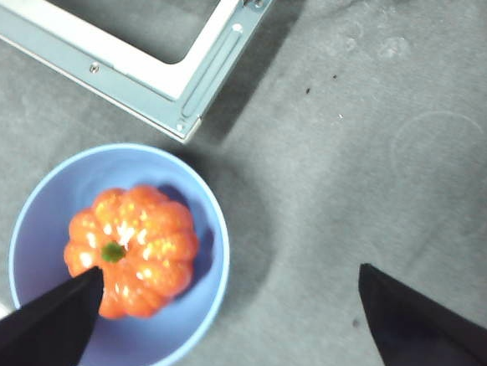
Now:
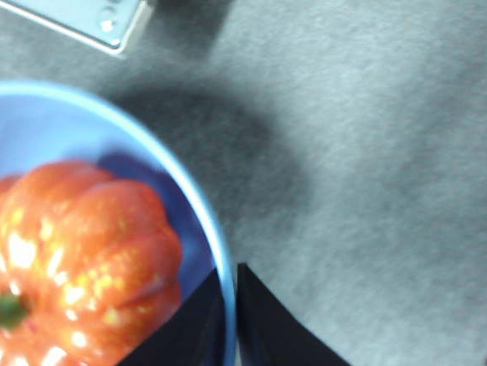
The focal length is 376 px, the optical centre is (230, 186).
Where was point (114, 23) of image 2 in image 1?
[183, 126]
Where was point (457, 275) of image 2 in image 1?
[340, 274]
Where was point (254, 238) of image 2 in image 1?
[236, 246]
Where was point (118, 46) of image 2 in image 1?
[184, 138]
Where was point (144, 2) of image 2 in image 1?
[199, 119]
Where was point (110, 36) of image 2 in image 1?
[181, 133]
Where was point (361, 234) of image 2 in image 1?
[294, 248]
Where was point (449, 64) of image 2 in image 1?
[343, 165]
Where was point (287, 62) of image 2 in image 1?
[263, 153]
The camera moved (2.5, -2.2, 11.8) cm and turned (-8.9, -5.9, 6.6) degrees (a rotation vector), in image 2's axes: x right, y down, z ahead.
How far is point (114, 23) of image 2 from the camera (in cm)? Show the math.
Match in image 1: (183, 126)
Lens distortion: small
Without the rotation = (183, 126) rotated by (8.9, 5.9, -6.6) degrees = (211, 69)
Disparity in x = 211 − 114 = 97 px
Pixels from centre = 211 − 230 = -19 px
Depth = (focal length × move right − pixels from centre × move ahead) ÷ disparity = (376 × 2.5 − (-19) × 11.8) ÷ 97 = (940 − (-224.2)) ÷ 97 = 1164.2 ÷ 97 = 12.0 cm
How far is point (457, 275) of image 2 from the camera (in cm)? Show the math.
Match in image 1: (340, 274)
Lens distortion: small
Without the rotation = (340, 274) rotated by (8.9, 5.9, -6.6) degrees = (387, 201)
Disparity in y = 201 − 275 = -74 px
Pixels from centre = 201 − 186 = 15 px
Depth = (focal length × move down − pixels from centre × move ahead) ÷ disparity = (376 × (-2.2) − 15 × 11.8) ÷ (-74) = (-827.2 − 177) ÷ (-74) = -1004.2 ÷ (-74) = 13.6 cm
